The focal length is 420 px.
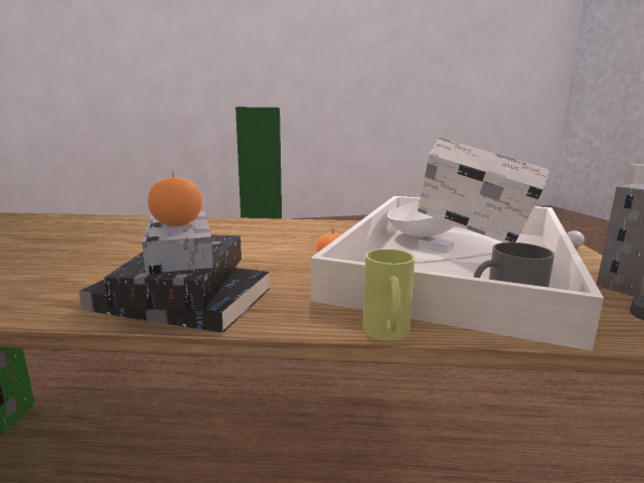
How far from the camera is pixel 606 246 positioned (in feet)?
2.453

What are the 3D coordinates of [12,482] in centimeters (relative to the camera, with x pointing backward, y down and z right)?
(-119.1, 67.6, -86.8)

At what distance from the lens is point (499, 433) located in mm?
1393

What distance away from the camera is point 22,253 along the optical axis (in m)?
0.924

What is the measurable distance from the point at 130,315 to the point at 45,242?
0.537 meters

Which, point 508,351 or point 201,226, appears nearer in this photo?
point 508,351

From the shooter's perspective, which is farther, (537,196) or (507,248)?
(537,196)

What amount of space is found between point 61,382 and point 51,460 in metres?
0.429

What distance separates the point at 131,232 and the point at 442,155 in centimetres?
78.4

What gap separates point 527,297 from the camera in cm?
56.6

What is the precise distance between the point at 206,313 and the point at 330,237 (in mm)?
332

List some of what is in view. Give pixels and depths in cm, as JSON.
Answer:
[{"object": "block", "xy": [436, 245], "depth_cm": 95.0}, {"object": "box", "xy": [480, 189], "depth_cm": 80.8}]

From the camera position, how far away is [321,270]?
2.208 feet

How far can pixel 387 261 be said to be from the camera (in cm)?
60.9

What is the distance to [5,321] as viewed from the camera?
0.619 metres

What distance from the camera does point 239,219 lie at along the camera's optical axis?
4.052ft

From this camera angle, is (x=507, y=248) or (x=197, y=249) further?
(x=507, y=248)

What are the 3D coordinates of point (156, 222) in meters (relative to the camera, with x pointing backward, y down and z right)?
(-0.674, -0.030, -0.263)
